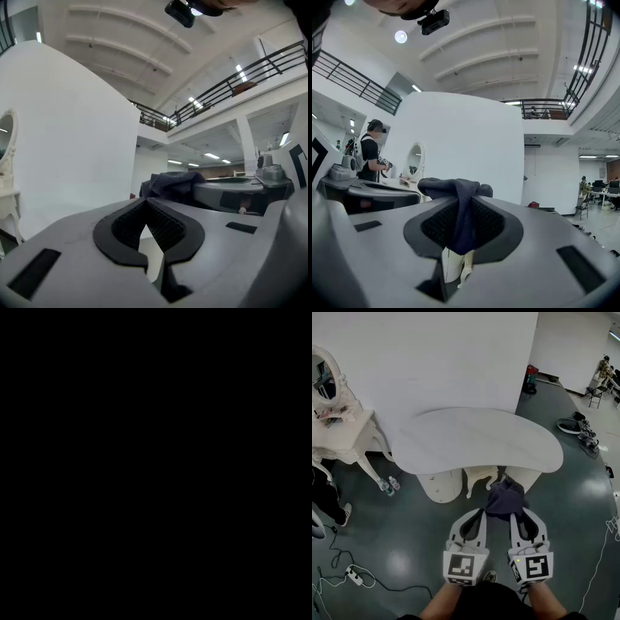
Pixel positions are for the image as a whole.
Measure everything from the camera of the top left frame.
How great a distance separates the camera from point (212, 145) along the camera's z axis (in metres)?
3.635

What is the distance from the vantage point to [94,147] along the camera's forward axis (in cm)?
82.5

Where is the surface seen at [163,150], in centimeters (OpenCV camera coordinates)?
(49.2, -17.3, 478.6)

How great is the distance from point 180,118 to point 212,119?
1424mm

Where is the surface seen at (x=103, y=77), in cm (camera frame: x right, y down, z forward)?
(-255.0, -406.9, 352.3)

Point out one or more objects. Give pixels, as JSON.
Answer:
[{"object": "cloth", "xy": [173, 183]}]

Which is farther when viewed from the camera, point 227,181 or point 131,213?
point 227,181

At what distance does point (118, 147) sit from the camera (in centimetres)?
97.0

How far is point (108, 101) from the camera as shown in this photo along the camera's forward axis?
96.7 centimetres

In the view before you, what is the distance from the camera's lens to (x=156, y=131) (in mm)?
3234

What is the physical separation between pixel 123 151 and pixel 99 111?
1.824 feet

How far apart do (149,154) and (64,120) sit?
150.58 inches

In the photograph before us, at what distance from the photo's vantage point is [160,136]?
331.2 centimetres

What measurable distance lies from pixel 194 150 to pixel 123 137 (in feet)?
13.240

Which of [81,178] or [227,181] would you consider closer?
[227,181]

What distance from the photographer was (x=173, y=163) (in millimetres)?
5847

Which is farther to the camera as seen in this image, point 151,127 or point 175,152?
point 175,152

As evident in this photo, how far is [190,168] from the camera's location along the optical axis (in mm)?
6610
